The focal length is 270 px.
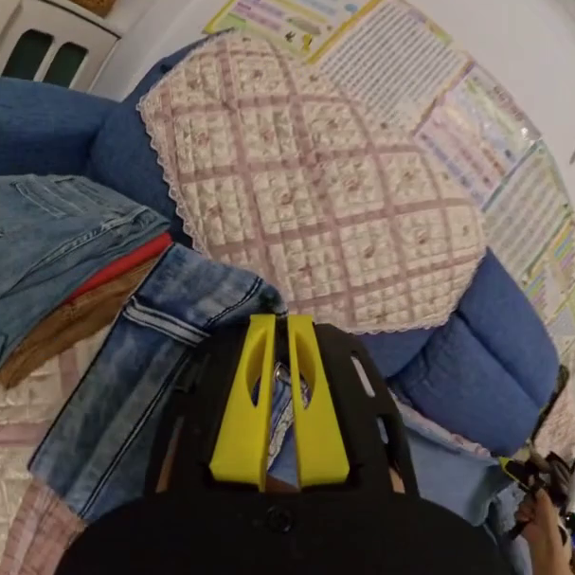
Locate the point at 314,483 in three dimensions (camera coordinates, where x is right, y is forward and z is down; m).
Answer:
(0.007, 0.055, 0.049)

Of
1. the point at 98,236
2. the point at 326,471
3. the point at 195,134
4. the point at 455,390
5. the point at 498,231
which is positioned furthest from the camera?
the point at 498,231

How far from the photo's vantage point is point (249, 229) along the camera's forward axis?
528 millimetres

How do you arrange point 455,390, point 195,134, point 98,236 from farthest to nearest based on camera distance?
1. point 455,390
2. point 195,134
3. point 98,236

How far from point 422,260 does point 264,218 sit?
0.379 metres

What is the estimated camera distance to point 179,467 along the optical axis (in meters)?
0.056

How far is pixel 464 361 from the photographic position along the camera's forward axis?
2.228 feet

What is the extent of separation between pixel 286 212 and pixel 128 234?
0.301 meters

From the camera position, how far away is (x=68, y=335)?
0.259 meters

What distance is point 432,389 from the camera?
2.214 ft

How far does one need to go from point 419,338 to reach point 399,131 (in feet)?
1.779

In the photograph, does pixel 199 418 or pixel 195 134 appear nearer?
pixel 199 418

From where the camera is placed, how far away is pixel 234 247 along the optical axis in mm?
532

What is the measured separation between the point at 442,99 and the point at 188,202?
1.014 m

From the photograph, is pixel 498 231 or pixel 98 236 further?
pixel 498 231

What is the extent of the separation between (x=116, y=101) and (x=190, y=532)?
38.07 inches

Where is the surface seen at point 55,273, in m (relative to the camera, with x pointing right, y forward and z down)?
(-0.275, 0.247, -0.024)

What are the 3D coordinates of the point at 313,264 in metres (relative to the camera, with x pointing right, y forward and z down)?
(0.053, 0.551, -0.047)

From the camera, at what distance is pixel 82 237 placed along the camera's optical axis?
28.6 centimetres

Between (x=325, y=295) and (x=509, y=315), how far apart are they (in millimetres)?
681

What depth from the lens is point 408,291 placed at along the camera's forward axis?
0.594 metres

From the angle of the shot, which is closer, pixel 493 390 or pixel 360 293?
pixel 360 293

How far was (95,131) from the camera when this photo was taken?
18.31 inches
